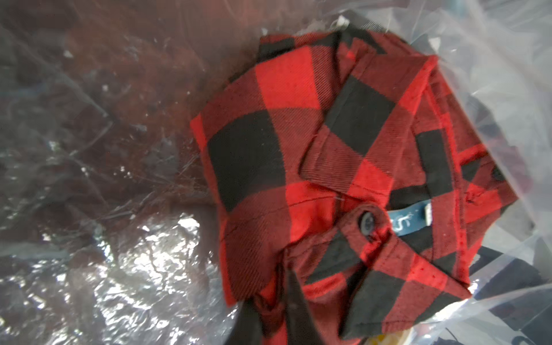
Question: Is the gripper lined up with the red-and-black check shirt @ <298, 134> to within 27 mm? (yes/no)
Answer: no

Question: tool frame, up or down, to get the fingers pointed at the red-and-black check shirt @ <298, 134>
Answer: up

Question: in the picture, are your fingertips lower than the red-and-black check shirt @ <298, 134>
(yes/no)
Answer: yes

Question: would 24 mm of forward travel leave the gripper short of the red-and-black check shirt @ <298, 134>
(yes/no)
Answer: yes

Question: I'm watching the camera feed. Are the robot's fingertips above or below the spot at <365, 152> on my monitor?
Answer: below

